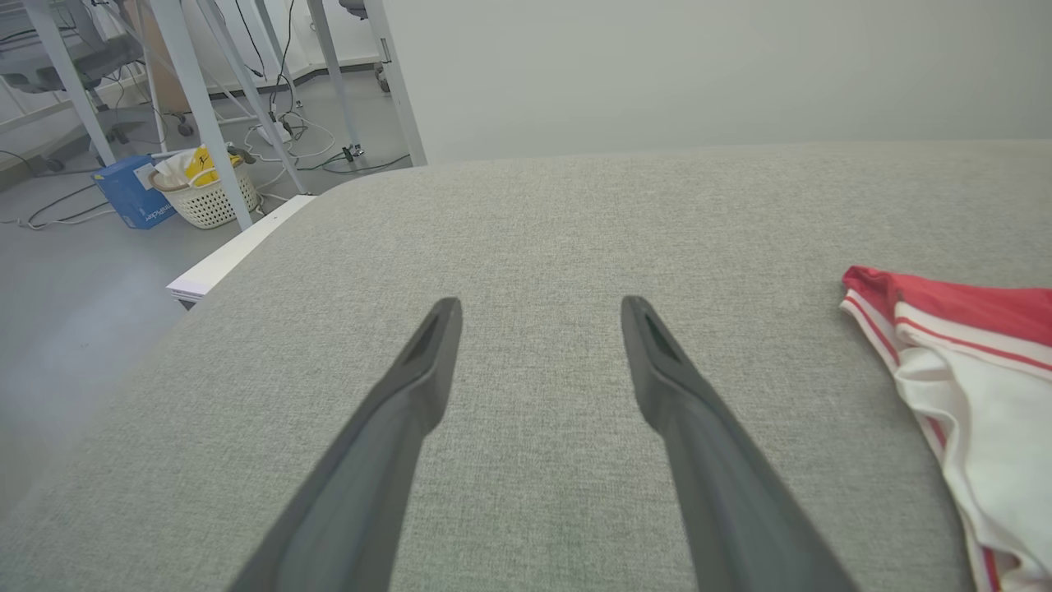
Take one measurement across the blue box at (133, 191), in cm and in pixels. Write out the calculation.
Actual size ≈ 22.8 cm
Edge pixels: (119, 161), (150, 227)
Apparent size = √((150 − 119)² + (227 − 161)²) = 73 px
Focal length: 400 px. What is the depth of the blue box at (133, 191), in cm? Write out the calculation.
Depth = focal length × actual size / apparent size = 400 × 22.8 / 73 = 124.9 cm
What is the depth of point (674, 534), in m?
0.149
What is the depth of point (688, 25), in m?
0.520
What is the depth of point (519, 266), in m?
0.272
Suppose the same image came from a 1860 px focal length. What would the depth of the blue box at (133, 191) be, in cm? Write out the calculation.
Depth = focal length × actual size / apparent size = 1860 × 22.8 / 73 = 580.9 cm
